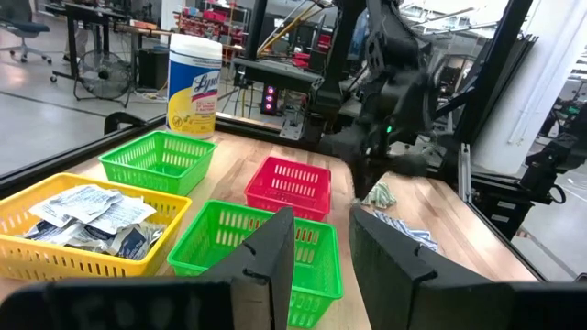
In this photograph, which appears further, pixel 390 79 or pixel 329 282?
pixel 390 79

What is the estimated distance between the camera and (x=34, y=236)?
0.263 metres

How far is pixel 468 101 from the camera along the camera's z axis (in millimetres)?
721

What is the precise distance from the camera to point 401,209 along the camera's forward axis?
22.92 inches

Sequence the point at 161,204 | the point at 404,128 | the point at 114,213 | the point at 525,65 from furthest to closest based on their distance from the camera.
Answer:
1. the point at 525,65
2. the point at 404,128
3. the point at 161,204
4. the point at 114,213

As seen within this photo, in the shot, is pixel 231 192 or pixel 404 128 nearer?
pixel 404 128

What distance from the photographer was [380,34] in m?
0.422

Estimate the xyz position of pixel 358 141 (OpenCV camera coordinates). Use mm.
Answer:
(93, -39, 445)

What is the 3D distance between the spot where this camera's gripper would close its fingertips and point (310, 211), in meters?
0.280

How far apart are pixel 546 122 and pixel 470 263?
4.293 metres

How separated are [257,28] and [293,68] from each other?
21.3cm

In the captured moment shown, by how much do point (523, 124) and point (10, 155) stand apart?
503.6cm

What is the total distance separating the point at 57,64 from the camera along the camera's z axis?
13.447 ft

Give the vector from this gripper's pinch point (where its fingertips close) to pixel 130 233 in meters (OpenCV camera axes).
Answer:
(-0.172, 0.045, 0.178)

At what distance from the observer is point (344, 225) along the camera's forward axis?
1.607 feet

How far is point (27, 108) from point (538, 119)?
550.3 centimetres

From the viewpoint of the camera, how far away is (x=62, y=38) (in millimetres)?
4479

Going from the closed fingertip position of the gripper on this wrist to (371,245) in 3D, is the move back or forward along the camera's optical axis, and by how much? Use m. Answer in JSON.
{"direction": "back", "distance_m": 0.028}

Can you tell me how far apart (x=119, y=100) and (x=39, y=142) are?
4.666 ft

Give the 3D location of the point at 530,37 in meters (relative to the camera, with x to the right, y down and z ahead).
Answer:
(2.772, -1.548, 3.474)

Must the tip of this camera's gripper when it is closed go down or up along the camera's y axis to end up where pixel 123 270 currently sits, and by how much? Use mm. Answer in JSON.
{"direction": "down", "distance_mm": 69}

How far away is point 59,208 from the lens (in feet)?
0.918

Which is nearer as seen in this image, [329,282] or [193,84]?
[329,282]

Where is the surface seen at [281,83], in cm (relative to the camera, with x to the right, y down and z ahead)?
(-5.9, -32.9, 116.3)

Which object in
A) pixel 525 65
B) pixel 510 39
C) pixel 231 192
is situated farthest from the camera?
pixel 525 65

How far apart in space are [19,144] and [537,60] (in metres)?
5.188

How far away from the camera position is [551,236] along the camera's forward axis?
2561mm
